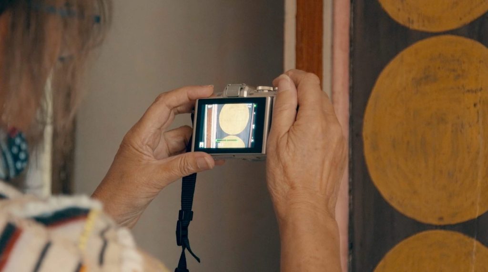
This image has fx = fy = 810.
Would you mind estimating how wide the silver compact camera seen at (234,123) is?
10.8 centimeters

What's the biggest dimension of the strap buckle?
4.0 centimeters

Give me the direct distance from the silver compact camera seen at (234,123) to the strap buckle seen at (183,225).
13.6 centimeters

